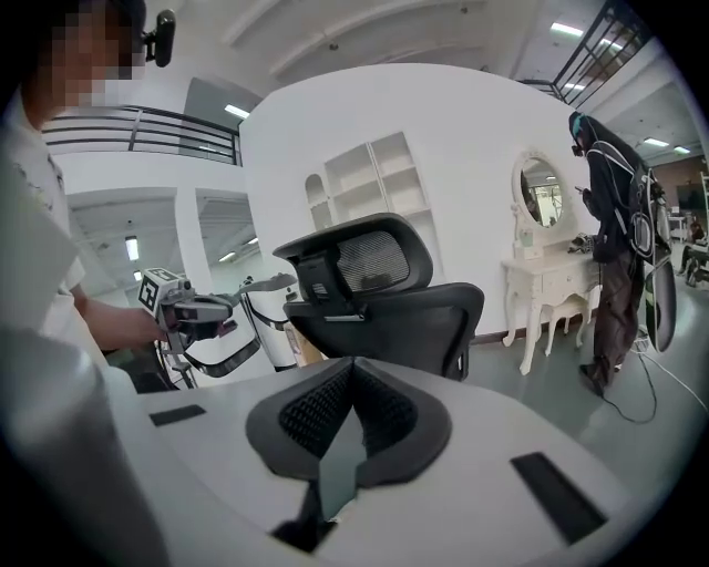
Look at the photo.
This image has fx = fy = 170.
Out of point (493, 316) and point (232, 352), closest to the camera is point (232, 352).
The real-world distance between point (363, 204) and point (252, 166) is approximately 1.84 m.
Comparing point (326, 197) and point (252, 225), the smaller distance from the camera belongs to point (326, 197).
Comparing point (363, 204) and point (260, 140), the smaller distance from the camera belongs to point (363, 204).
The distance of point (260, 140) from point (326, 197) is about 1.68 m.
